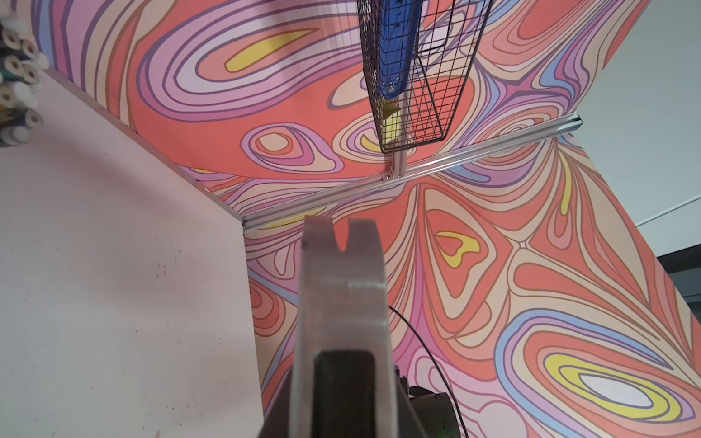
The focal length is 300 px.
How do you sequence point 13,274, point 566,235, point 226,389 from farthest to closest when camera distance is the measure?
point 566,235
point 226,389
point 13,274

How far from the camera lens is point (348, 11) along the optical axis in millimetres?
427

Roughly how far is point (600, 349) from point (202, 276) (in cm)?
82.7

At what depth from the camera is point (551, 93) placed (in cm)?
74.7

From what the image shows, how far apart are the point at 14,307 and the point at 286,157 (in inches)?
19.36

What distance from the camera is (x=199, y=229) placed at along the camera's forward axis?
0.576 metres

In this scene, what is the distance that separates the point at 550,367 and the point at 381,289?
786 millimetres

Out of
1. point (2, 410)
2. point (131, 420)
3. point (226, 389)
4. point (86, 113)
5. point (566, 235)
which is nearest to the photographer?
point (2, 410)

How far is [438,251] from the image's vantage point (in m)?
0.790

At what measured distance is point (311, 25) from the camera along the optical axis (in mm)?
430

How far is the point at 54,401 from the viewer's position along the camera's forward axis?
26.2 centimetres

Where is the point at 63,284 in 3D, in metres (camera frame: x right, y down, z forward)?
(-0.290, 0.062, 0.294)

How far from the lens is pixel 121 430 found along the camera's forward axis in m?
0.320

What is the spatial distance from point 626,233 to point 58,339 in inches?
40.93

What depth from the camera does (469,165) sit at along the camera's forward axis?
855mm

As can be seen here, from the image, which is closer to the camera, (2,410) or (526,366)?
(2,410)

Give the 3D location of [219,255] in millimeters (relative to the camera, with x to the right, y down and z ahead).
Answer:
(-279, 72, 633)

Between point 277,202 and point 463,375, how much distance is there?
0.597 m

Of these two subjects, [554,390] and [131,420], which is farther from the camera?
[554,390]

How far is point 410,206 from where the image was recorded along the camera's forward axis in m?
0.837

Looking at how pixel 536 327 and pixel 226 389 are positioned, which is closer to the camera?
pixel 226 389

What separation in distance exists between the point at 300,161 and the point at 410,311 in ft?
1.408

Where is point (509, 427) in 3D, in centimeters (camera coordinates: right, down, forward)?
(32.6, 40.2, 65.6)
